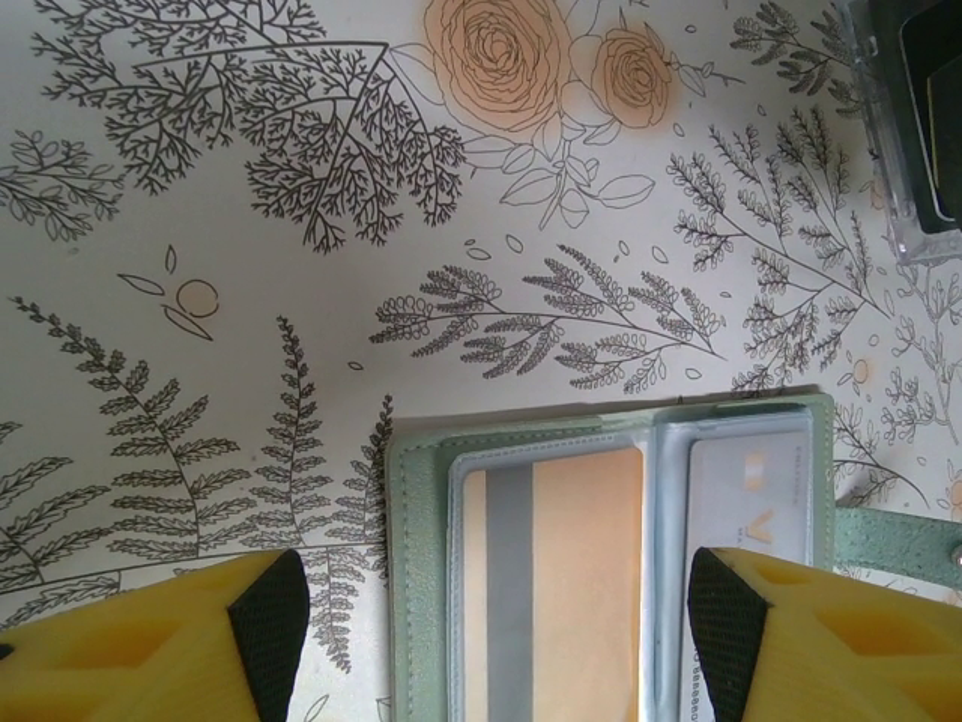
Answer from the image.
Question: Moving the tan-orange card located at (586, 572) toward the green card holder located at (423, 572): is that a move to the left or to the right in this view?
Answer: Left

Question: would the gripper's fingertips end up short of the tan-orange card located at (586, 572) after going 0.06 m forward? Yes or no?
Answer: No

